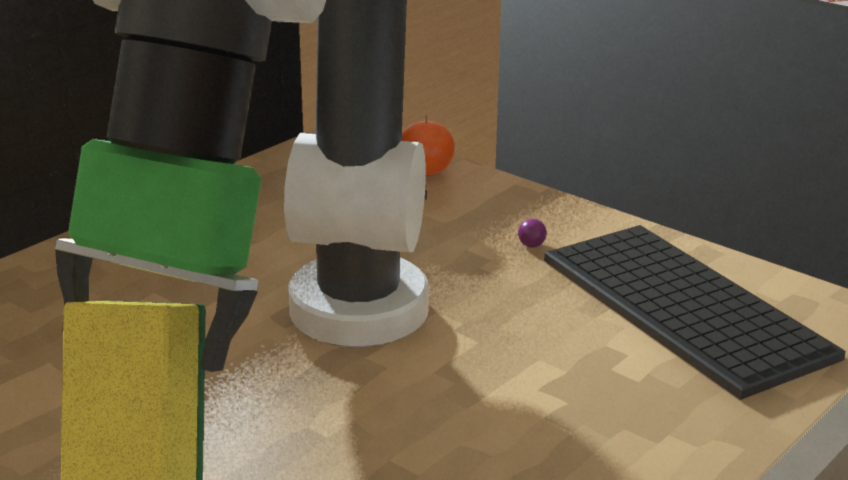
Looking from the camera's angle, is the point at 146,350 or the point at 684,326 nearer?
the point at 146,350

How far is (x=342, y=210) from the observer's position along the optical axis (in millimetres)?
1188

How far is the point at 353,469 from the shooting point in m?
1.071

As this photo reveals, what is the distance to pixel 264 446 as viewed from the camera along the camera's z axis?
1.099 m

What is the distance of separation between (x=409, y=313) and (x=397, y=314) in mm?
15

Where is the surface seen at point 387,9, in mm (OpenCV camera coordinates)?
(-32, -204, 1154)

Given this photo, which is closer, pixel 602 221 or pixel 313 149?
pixel 313 149

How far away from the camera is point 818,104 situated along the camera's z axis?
1.690 m

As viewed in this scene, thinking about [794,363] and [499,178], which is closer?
[794,363]

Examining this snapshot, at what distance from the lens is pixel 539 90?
6.503ft

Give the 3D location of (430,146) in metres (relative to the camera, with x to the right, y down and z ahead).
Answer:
(0.008, -0.111, 1.548)

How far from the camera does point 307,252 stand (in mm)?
1408

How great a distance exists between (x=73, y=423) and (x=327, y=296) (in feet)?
1.837

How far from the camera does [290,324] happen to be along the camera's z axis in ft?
4.182

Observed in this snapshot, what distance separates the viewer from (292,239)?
1.228 metres

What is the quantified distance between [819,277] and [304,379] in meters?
0.880

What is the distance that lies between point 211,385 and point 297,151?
0.228 meters
